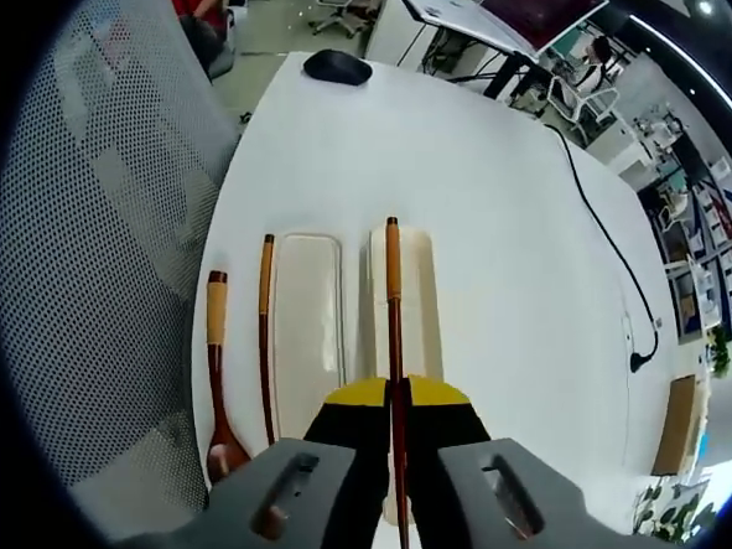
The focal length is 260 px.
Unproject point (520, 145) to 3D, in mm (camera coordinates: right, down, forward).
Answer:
(263, -222, 354)

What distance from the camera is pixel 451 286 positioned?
0.23 metres

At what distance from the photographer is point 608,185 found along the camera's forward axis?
1.495 feet

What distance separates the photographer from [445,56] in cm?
172.0

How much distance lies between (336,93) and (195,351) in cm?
33.5

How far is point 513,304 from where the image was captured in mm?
238

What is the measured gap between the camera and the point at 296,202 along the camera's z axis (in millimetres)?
222

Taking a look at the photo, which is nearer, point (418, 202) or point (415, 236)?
point (415, 236)

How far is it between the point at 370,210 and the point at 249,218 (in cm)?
11.0

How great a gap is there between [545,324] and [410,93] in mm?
370

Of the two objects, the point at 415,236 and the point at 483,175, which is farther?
the point at 483,175

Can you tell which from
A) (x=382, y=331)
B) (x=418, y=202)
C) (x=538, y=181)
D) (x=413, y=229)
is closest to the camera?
(x=382, y=331)

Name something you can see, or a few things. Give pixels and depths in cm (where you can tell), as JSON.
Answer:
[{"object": "wooden spoon", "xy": [213, 374], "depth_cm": 15.6}, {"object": "black cable", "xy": [592, 212]}, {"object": "brown chopstick", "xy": [393, 288]}, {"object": "black mouse", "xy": [337, 67], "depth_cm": 27.9}]

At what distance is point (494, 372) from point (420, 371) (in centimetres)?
7.8

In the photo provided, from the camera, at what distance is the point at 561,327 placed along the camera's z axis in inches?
9.63

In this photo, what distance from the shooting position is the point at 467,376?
0.20 m

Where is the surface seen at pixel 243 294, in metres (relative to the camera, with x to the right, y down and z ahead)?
(-0.095, 0.016, 0.187)

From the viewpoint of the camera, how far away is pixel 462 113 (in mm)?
340
